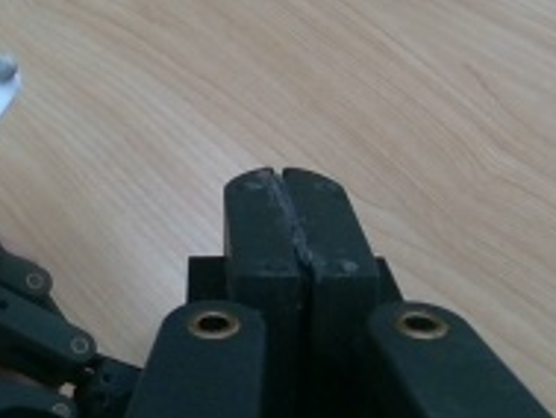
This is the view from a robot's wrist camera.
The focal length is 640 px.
Which is closer: the point at (186,319), the point at (125,157)?
Measured from the camera, the closer of the point at (186,319) and the point at (125,157) is the point at (186,319).
Which is closer: the point at (177,334), the point at (60,213)?
Measured from the camera, the closer of the point at (177,334) and the point at (60,213) is the point at (177,334).
Distance of the point at (119,301) from camera < 10 centimeters? Yes or no?
No
The point at (369,210) is how far from the camera, in cm?
In this image, the depth of the point at (369,210) is roughly 26.6 centimeters.
